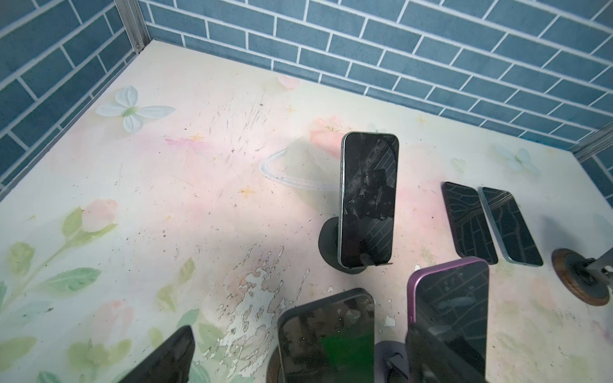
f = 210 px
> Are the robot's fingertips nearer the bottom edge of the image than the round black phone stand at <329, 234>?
yes
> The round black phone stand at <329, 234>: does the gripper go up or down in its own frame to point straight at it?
down
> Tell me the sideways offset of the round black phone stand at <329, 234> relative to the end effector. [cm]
right: 5.1 centimetres
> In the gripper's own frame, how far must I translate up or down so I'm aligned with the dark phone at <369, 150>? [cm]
up: 3.4 centimetres
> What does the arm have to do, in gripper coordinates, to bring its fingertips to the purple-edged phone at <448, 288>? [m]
right: 0.115 metres, down: 0.034 metres, forward: 0.057 metres
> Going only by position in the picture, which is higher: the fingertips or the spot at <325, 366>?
the fingertips
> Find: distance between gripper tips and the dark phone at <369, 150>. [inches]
8.1 inches
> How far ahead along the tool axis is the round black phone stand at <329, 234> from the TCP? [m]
0.218 metres
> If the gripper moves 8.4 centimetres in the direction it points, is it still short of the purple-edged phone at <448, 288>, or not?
no
